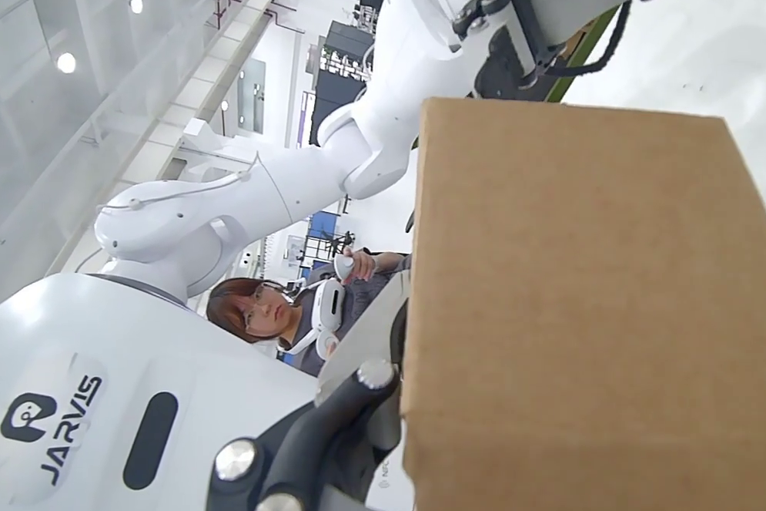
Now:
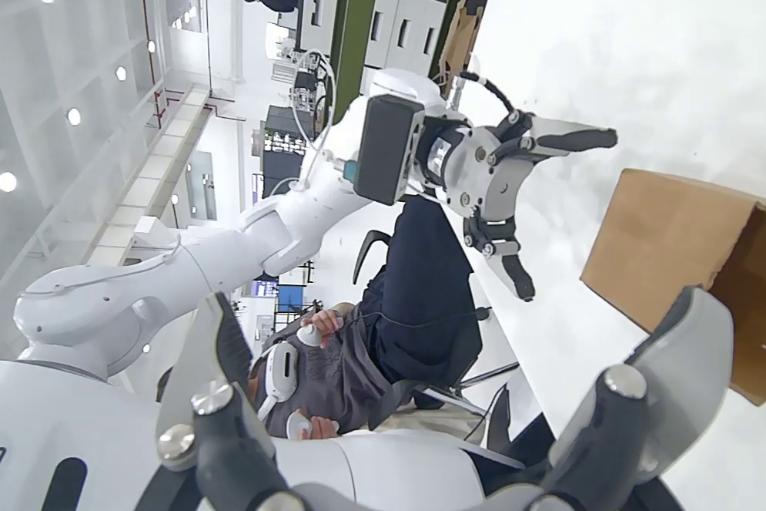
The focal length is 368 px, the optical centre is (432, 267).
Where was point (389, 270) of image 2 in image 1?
hidden
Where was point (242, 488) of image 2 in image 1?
on the gripper
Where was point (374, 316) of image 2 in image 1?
hidden
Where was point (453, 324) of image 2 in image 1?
hidden
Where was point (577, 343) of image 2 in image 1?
hidden
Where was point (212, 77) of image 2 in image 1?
out of view
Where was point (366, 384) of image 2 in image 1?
hidden
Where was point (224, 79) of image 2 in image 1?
out of view
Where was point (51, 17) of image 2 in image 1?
out of view
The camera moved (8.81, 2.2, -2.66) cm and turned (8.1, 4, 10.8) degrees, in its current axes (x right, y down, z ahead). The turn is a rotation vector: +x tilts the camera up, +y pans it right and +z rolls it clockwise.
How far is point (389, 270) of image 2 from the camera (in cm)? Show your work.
Same point in image 1: hidden, so can't triangulate
Estimated depth: about 85.3 cm
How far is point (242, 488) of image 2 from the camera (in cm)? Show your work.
Same point in image 1: it moves with the camera, so can't triangulate
Estimated depth: about 6.3 cm
